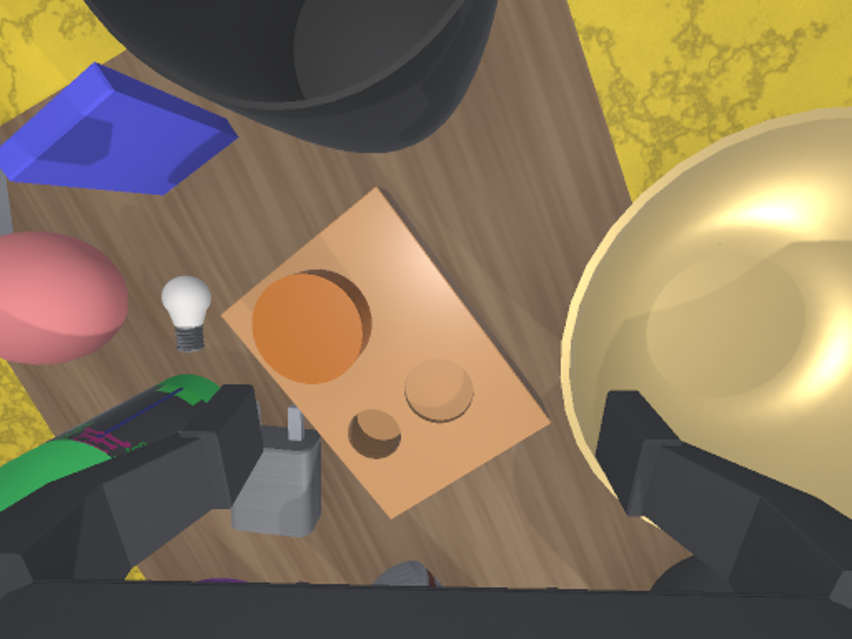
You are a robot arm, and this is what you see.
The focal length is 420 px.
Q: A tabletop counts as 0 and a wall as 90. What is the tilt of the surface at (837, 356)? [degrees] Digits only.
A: 35
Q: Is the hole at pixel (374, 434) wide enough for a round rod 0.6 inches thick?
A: Yes
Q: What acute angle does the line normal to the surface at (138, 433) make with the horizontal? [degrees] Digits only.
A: 0
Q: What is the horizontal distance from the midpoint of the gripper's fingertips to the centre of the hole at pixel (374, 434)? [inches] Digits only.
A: 1.9
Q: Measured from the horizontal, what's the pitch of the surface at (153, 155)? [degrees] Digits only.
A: 90
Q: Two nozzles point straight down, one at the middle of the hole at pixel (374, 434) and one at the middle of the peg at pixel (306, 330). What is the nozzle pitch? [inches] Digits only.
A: 2.2
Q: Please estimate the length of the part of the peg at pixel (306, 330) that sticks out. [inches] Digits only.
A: 0.6
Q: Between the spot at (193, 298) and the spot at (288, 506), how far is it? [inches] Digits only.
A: 4.2
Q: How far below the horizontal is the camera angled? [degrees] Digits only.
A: 76
